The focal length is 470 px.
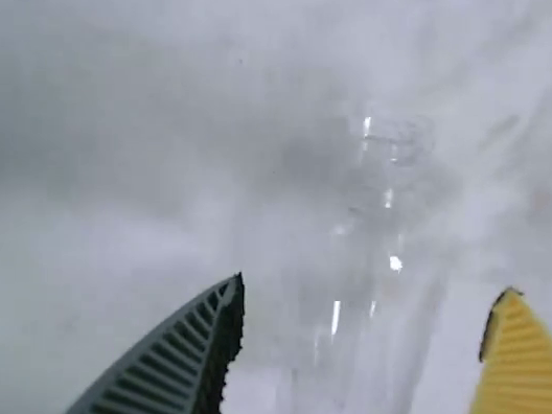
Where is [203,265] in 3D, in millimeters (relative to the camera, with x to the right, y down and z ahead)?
(-22, 18, 146)

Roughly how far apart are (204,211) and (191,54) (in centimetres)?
4.4

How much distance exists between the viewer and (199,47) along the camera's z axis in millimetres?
116

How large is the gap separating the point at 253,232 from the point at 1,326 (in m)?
0.092

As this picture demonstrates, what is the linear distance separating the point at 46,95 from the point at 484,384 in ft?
0.395

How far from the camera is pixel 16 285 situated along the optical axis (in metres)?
0.149

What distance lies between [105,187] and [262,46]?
2.30 inches

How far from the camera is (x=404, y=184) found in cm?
13.3

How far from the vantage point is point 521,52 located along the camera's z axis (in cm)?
11.6

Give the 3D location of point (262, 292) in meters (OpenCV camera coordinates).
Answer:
(-0.004, 0.027, 0.151)

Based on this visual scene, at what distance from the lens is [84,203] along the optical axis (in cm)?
13.6

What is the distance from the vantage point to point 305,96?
12.1 centimetres

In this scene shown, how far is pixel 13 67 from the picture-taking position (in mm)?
118

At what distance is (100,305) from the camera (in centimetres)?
15.3

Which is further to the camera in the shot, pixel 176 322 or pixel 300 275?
pixel 300 275
